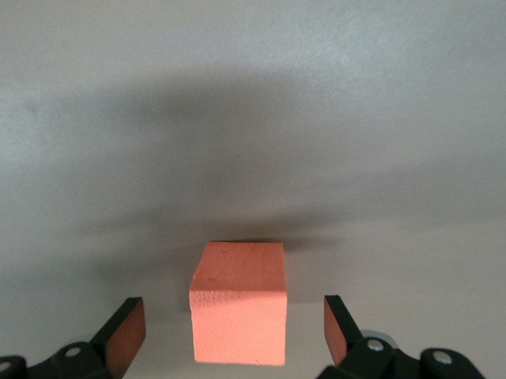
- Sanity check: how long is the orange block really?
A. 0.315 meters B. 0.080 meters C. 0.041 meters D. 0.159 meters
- B.
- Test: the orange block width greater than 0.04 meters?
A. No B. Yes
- B.
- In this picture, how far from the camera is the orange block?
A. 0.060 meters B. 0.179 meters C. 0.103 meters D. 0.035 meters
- B.
